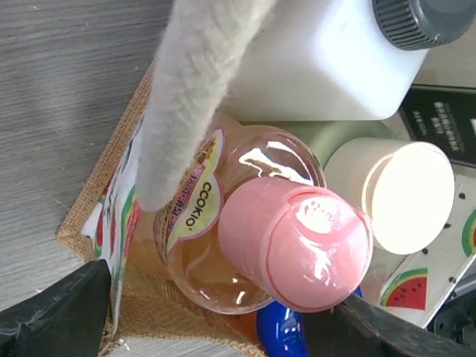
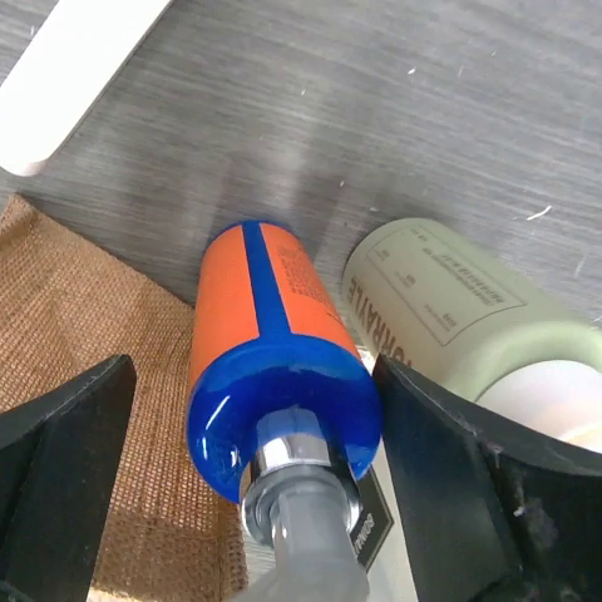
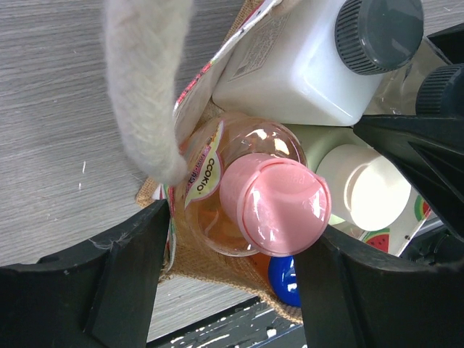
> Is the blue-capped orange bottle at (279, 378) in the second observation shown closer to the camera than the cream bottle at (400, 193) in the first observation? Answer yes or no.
yes
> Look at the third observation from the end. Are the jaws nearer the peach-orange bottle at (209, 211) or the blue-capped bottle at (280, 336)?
the peach-orange bottle
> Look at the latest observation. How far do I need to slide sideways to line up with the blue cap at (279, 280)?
3.2 centimeters right
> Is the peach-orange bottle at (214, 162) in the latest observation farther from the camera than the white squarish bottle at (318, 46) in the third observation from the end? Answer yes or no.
no
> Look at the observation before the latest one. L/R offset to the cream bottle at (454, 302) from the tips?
6.8 centimeters right
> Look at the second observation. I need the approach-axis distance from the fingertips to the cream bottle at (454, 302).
about 2.5 centimeters
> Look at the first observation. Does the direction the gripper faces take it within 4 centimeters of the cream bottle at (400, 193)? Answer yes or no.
no
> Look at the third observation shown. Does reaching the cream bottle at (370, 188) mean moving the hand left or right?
right
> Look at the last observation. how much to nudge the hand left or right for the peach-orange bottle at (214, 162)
0.5 centimeters left
